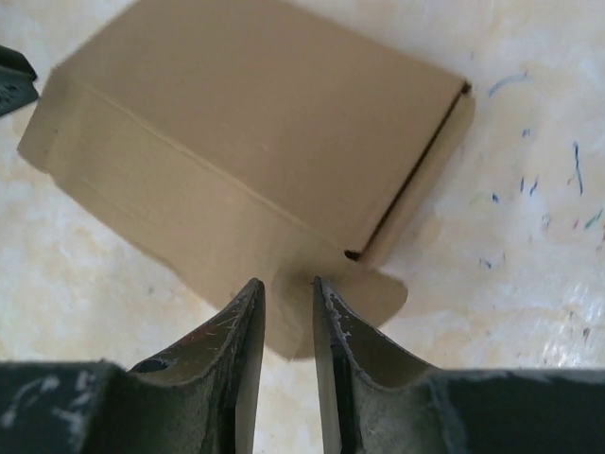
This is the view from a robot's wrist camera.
Identify the one closer to the camera: the spot at [148, 22] or the spot at [117, 307]. Answer in a sentence. -> The spot at [148, 22] is closest.
How far is the spot at [148, 22] from the spot at [326, 120]? [inches] Tell me briefly. -> Close to 4.3 inches.
How far is the spot at [544, 222] from me, looking through this camera? [inches] Answer in a sentence. -> It's about 7.9 inches away.
how far is it the spot at [146, 362] to the spot at [483, 295]
[inches] Tell me briefly. -> About 7.3 inches.
Under 0.5 inches from the camera, the spot at [602, 414]? Reply YES or NO. -> NO
Determine the distance from the spot at [117, 307] to the spot at [544, 222]. [inches] Answer in a sentence. -> The distance is about 11.3 inches.
Am I right that the spot at [146, 362] is closer to the camera than the spot at [483, 295], or not? Reply YES or NO. -> YES
Camera-to-spot at [326, 120] range? [inches] Tell me briefly. -> 6.8 inches, roughly.
